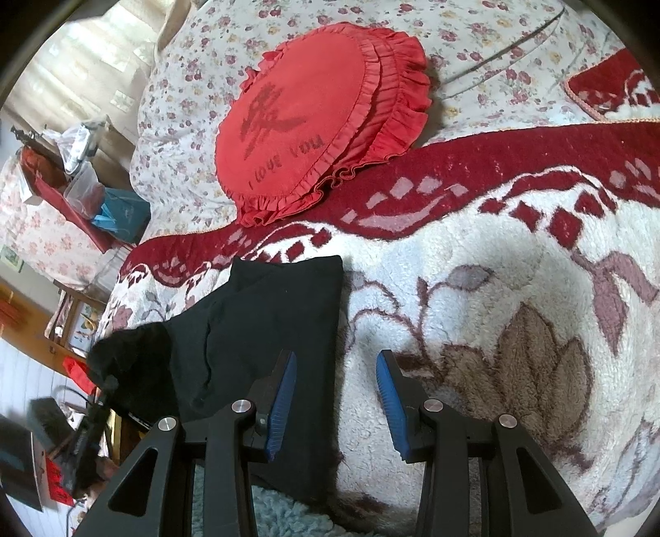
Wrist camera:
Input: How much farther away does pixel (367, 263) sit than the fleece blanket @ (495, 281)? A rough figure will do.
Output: Estimated 3 in.
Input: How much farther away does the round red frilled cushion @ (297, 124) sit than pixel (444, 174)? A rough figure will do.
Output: Estimated 3 in.
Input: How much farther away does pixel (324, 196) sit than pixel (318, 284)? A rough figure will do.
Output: Estimated 3 in.
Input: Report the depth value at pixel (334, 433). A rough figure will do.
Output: Pixel (334, 433) sits about 6 in away.
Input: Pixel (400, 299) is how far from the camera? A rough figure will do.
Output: About 7 in from the camera.
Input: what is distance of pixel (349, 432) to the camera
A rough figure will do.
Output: 6 in or so.
